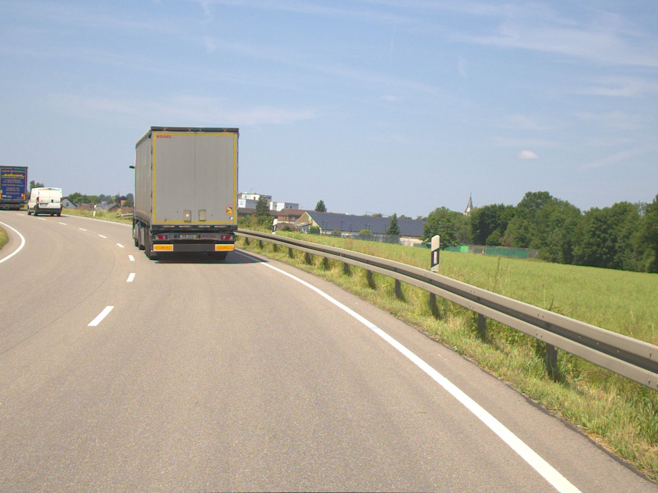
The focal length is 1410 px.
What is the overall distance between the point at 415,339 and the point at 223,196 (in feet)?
76.8

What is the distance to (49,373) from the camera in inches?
533

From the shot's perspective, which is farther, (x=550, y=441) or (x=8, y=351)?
(x=8, y=351)

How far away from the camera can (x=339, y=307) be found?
75.0 ft

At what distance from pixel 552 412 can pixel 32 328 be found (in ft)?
31.0

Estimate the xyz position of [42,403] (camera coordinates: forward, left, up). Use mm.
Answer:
(11392, 2319, -1262)

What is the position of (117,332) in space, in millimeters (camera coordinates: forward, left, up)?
(18154, 2733, -1103)

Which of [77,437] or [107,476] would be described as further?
[77,437]

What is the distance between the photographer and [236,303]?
2373 centimetres

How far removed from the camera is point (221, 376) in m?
13.4

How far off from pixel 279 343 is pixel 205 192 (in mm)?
23631

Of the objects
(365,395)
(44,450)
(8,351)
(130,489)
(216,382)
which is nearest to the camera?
(130,489)

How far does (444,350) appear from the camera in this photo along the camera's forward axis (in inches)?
630

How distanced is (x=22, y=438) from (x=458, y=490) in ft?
10.9

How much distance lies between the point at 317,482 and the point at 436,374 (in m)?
5.61

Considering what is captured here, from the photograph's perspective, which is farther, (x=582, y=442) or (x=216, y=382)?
(x=216, y=382)

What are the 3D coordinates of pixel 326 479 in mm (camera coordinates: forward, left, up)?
(8277, 16, -1358)

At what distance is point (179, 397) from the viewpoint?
39.1 ft

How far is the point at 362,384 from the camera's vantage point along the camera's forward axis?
505 inches

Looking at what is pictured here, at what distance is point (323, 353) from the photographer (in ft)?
51.6

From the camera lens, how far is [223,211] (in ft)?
132

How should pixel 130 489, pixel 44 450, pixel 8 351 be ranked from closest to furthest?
pixel 130 489
pixel 44 450
pixel 8 351

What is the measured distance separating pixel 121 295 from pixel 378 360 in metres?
11.5
